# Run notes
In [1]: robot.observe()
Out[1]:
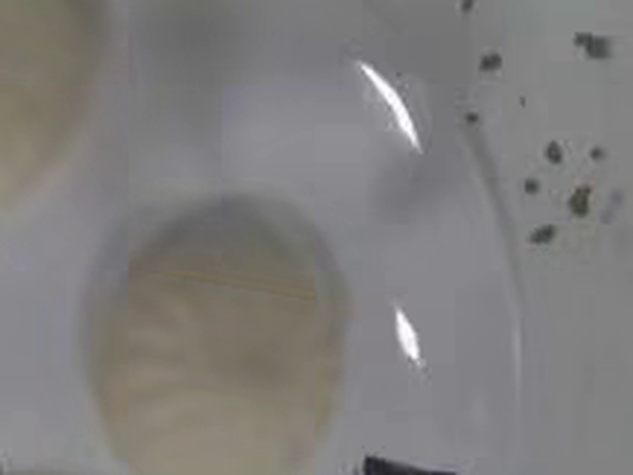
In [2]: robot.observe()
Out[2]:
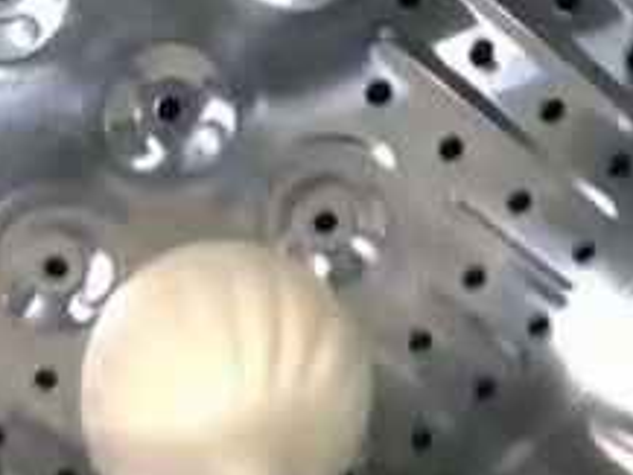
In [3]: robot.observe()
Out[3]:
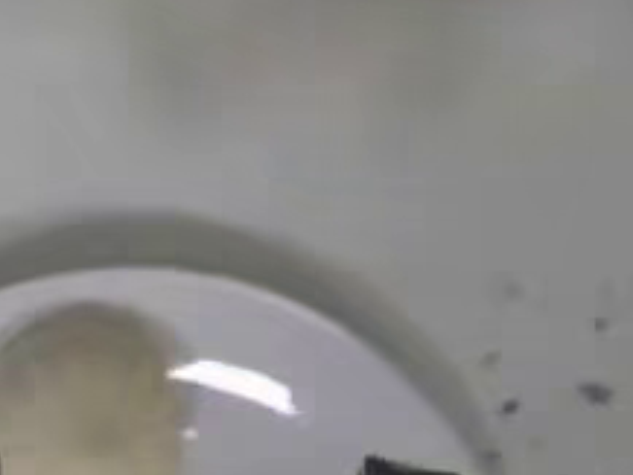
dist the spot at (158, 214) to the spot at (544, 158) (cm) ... 17.1
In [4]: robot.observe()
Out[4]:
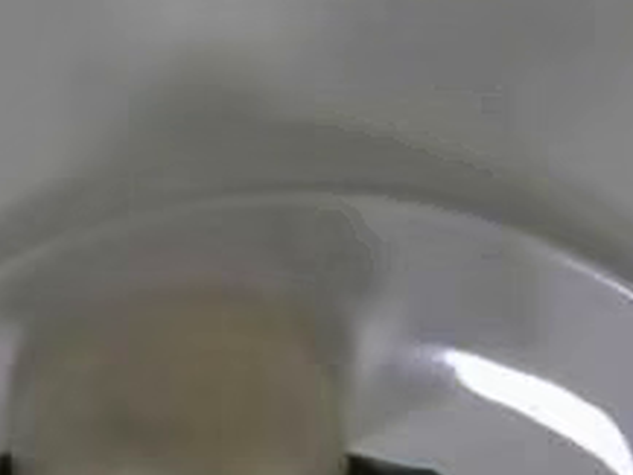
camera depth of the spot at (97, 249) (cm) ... 22.5
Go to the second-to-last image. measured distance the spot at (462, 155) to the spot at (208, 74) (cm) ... 11.4
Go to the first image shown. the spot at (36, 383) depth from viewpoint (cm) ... 30.0
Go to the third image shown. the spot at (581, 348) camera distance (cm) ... 43.9
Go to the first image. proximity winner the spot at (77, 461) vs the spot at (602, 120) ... spot at (77, 461)
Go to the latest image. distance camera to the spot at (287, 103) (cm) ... 26.1
